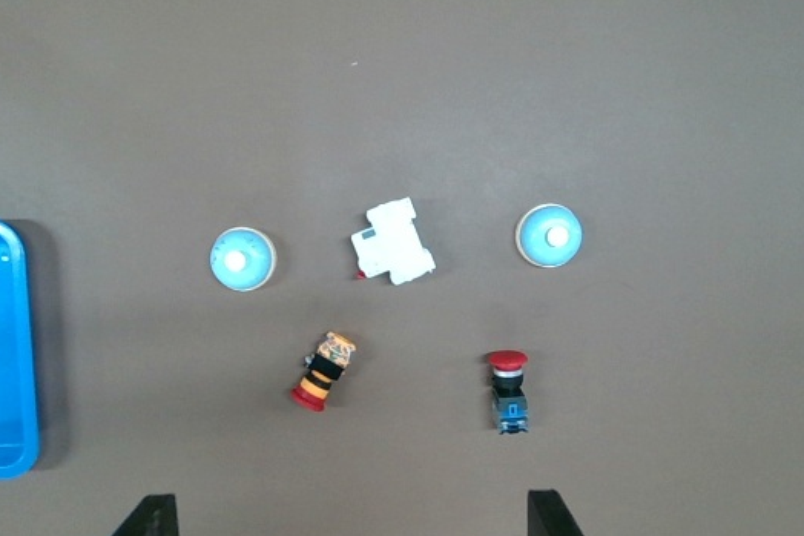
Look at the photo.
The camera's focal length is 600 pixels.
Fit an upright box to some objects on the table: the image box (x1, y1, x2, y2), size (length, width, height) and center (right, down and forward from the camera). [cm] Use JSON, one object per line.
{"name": "blue round cup", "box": [210, 227, 276, 292], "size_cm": [6.0, 5.7, 4.1], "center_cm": [-15.3, -0.9, 58.4]}
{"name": "small toy figurine", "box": [488, 350, 528, 435], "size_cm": [7.8, 3.3, 3.8], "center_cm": [10.6, 12.3, 60.0]}

